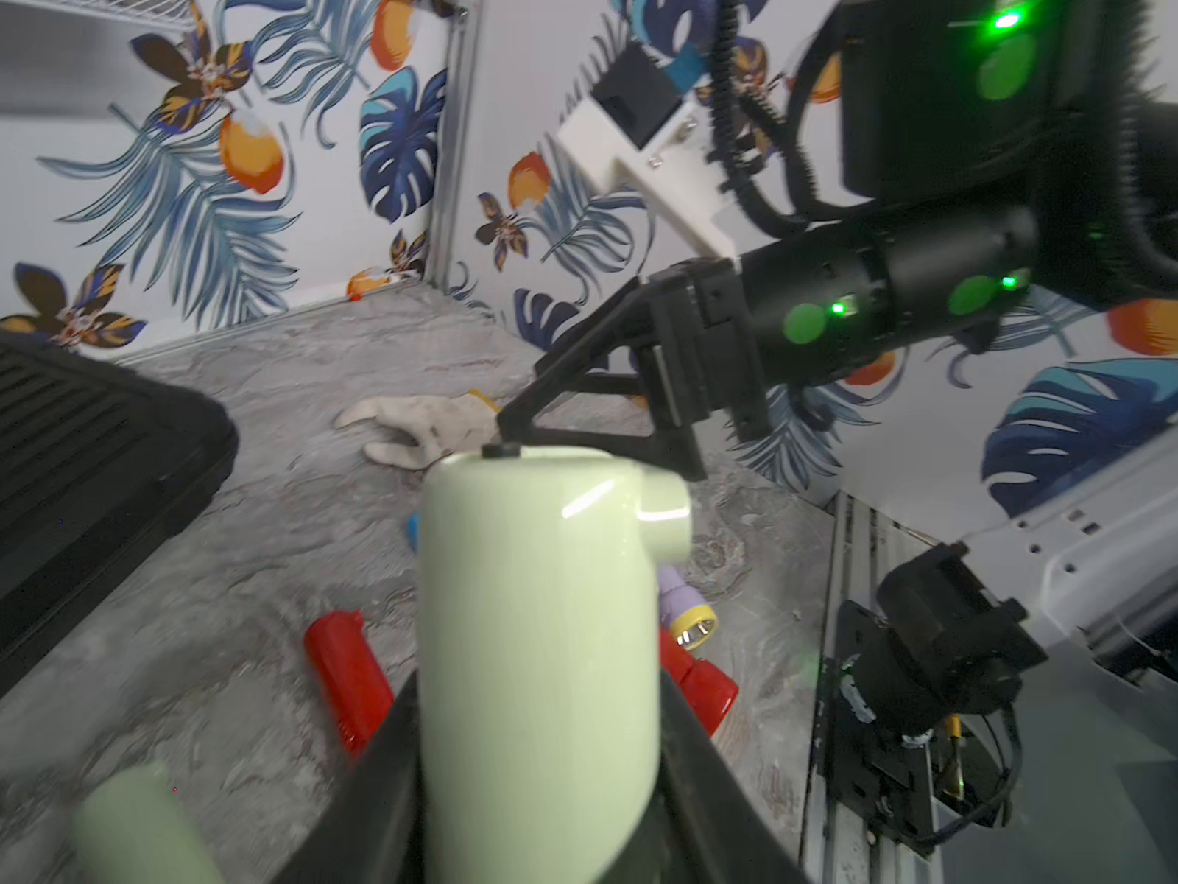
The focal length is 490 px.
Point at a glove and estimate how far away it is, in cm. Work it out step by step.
Location: (448, 425)
Opposite edges: (415, 396), (420, 469)
Span in pixels = √((420 − 415)² + (469 − 396)²) = 73 px
Real span ≈ 8.0 cm
Depth = focal length × real span ÷ span in pixels = 490 × 8.0 ÷ 73 = 53.7 cm
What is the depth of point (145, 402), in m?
0.375
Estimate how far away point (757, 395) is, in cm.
18.0
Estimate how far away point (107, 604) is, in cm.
33.4
